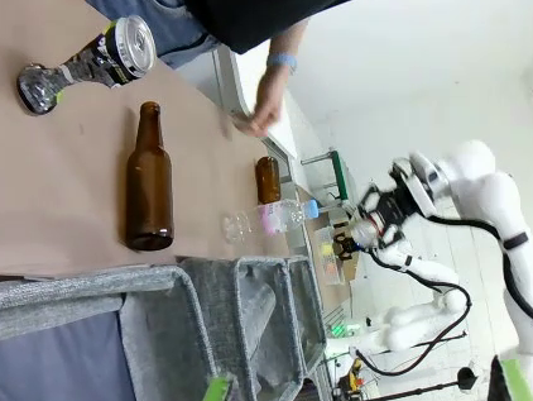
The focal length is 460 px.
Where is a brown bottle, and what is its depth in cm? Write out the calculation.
Pixel: (149, 197)
Opposite edges: (126, 175), (171, 175)
Size in pixels = 171 - 126 = 45 px
Real size ~ 5.3 cm
Depth = focal length * real size / size in pixels = 460 * 5.3 / 45 = 54.2 cm
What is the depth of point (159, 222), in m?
0.499
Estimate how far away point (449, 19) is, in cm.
239.0
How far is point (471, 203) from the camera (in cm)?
89.9
